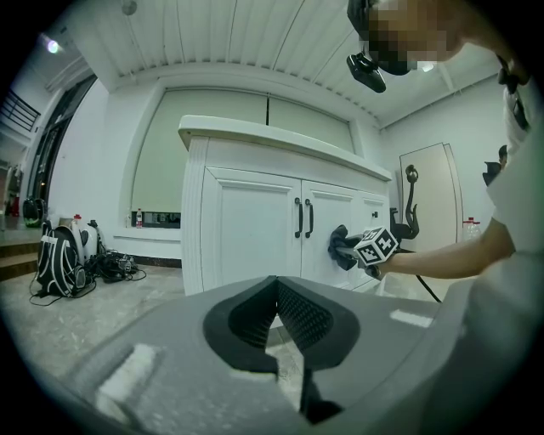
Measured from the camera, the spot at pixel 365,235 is 31.2 cm away.
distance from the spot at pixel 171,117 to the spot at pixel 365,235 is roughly 233.0 cm
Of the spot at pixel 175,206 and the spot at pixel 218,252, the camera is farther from the spot at pixel 175,206.
